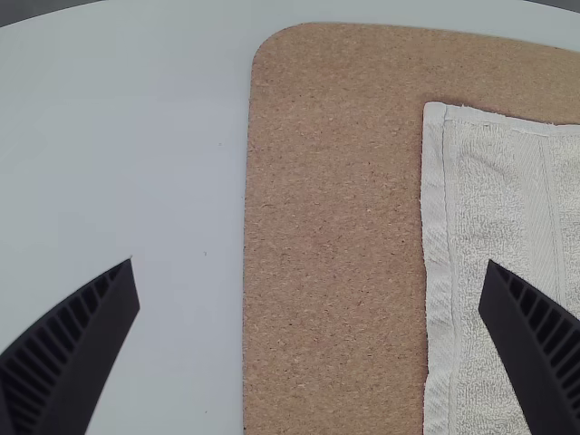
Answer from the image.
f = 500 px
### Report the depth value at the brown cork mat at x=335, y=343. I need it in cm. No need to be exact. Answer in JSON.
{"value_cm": 25}

